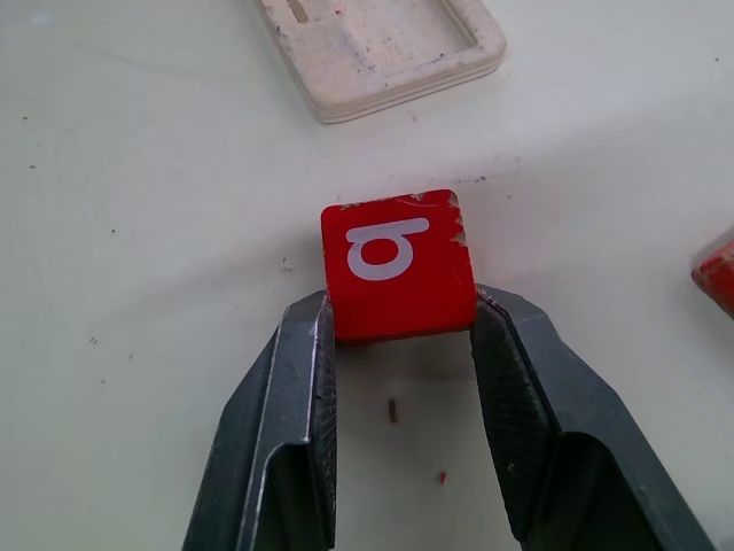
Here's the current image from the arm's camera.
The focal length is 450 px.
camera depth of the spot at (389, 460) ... 95 millimetres
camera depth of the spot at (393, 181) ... 122 millimetres
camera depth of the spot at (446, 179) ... 121 millimetres
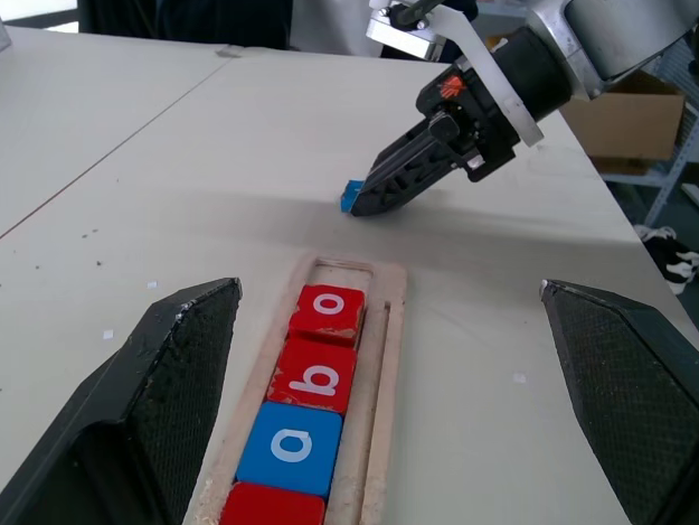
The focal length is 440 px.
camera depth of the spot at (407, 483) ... 154 millimetres
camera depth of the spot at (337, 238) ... 263 millimetres
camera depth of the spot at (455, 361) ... 199 millimetres
